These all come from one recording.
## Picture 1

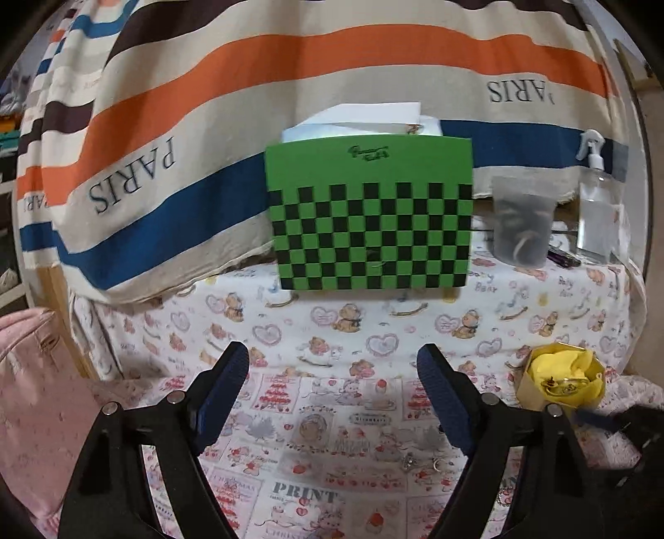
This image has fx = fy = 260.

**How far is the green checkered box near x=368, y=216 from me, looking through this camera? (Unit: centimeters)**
Looks like 19.9 cm.

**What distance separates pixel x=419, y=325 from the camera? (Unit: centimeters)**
Maybe 25.5 cm.

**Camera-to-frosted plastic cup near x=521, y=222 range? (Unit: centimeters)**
Somewhere near 22.6 cm.

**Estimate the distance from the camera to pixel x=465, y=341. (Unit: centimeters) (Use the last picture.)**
25.4 cm, roughly.

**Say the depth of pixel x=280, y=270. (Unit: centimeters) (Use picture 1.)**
About 22.9 cm from the camera.

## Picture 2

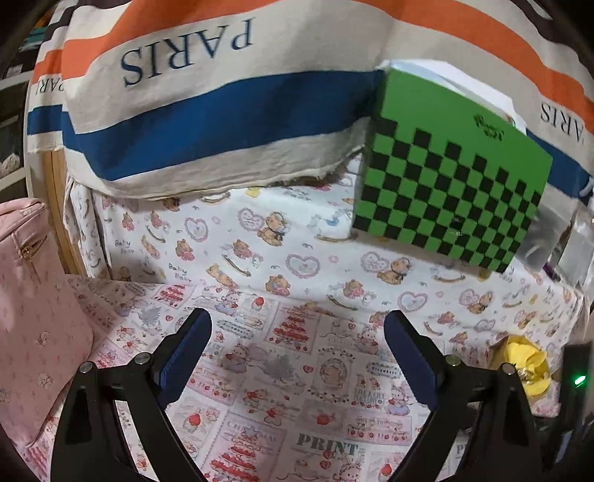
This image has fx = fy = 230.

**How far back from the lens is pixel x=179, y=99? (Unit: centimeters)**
15.1 cm or so.

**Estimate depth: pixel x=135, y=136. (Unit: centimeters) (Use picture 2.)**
Looks like 16.1 cm.

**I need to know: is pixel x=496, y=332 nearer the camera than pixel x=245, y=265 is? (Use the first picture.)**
Yes

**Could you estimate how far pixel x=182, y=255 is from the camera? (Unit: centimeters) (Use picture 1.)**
I'd estimate 25.3 cm.

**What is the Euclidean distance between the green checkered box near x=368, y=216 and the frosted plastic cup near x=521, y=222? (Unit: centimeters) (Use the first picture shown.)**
18.9 cm or so.

